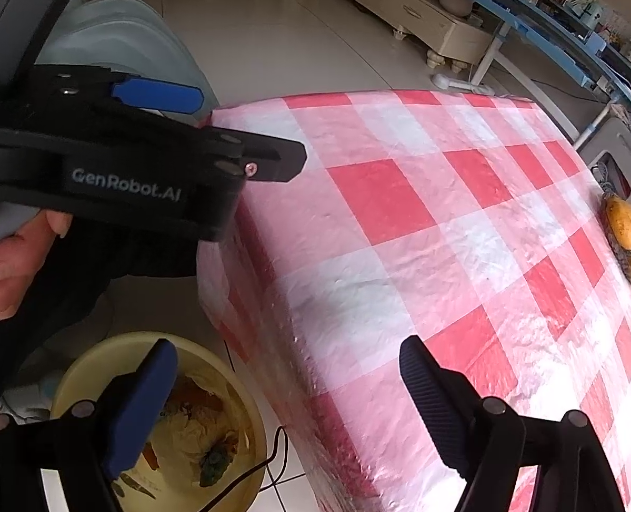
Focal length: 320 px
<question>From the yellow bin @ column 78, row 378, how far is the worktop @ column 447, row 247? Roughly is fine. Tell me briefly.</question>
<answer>13 inches or so.</answer>
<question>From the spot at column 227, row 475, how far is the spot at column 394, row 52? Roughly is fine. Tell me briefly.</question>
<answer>67 inches or so.</answer>
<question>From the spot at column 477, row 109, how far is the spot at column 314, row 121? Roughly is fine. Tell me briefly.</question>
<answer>8 inches or so.</answer>
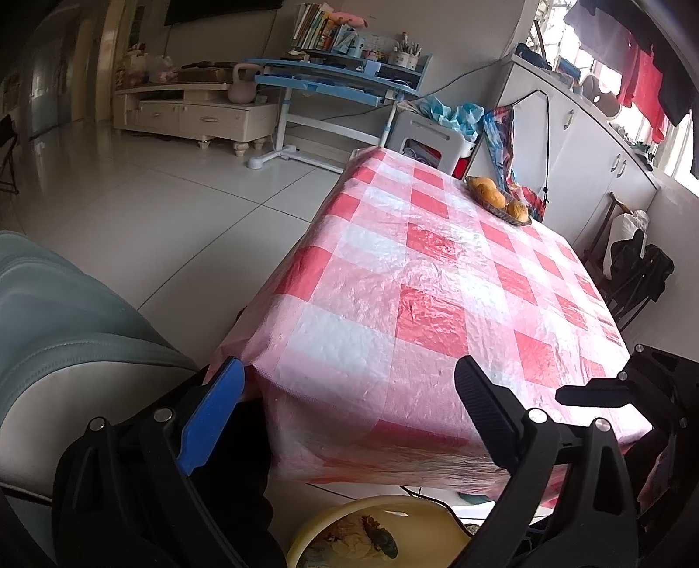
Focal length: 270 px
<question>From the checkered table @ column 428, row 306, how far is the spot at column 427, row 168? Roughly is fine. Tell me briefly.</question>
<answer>15 inches or so.</answer>
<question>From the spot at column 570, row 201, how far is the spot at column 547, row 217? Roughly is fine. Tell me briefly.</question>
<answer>7 inches or so.</answer>
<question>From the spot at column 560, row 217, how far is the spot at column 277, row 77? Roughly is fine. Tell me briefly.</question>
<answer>63 inches or so.</answer>
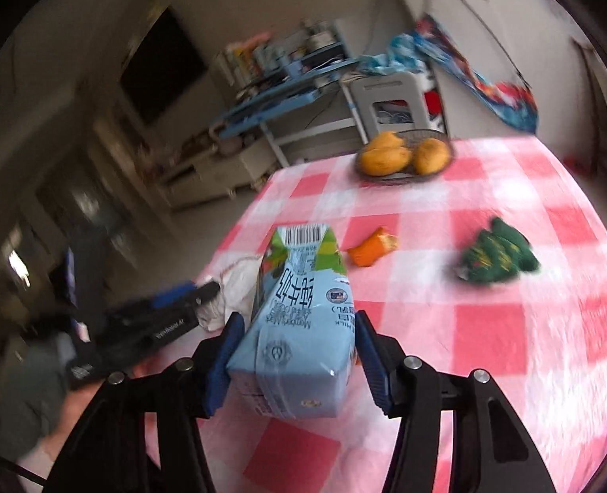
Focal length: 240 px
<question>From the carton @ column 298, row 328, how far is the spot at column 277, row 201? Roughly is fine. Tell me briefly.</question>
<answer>12 inches or so.</answer>
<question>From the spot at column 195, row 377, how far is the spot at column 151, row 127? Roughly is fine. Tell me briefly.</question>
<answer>115 inches or so.</answer>
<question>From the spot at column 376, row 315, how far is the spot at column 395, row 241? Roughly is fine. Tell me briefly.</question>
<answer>3 inches or so.</answer>
